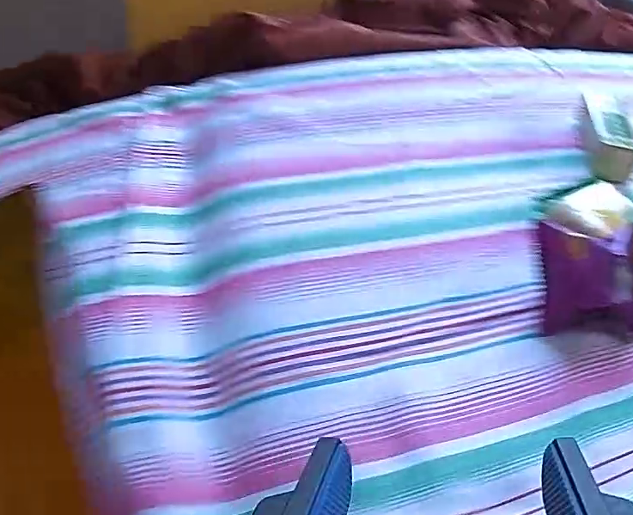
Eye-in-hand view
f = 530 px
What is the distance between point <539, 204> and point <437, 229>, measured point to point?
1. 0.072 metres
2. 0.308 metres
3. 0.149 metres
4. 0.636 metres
1.
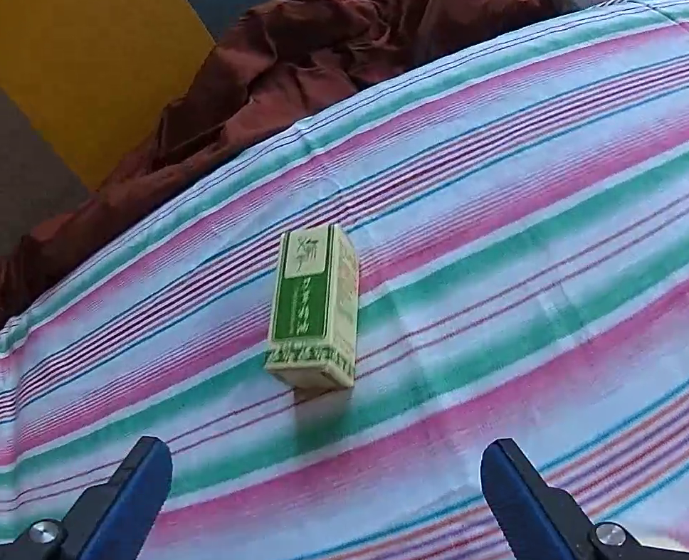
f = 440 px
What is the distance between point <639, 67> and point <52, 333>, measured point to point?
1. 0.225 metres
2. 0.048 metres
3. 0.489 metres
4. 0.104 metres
3.
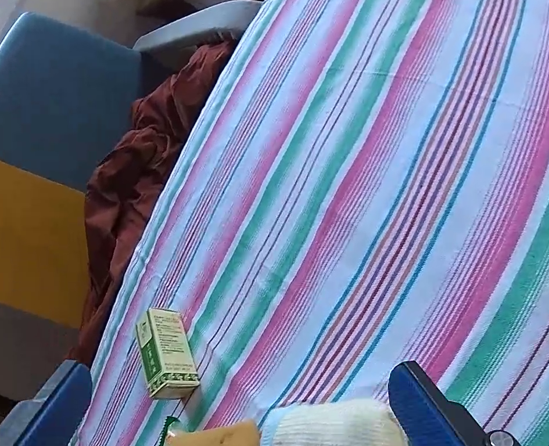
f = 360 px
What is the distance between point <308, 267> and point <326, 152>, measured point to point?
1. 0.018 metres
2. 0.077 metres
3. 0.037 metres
2.
